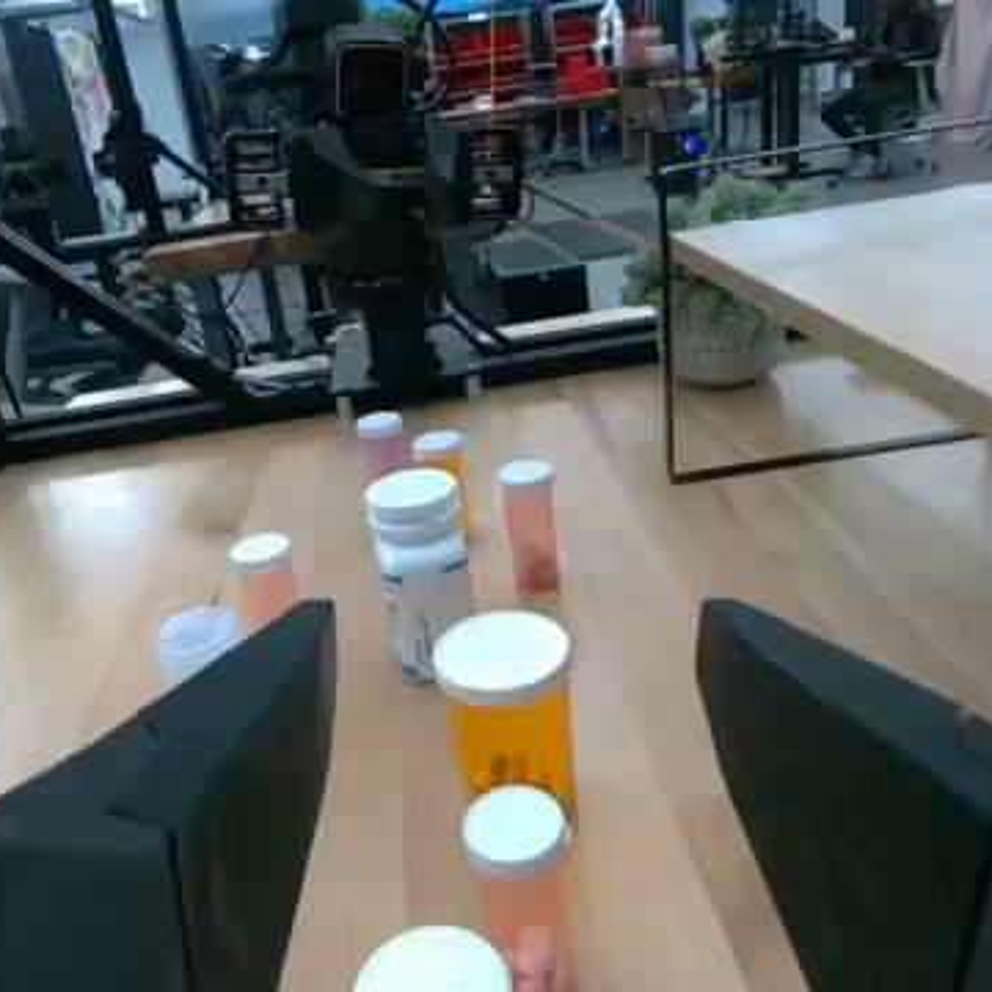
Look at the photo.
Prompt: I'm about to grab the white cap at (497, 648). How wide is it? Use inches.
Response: 1.7

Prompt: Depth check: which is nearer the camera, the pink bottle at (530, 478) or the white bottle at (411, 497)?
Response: white bottle

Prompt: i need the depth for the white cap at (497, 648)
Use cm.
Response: 29.4

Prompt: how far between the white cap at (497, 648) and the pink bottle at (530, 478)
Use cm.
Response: 14.6

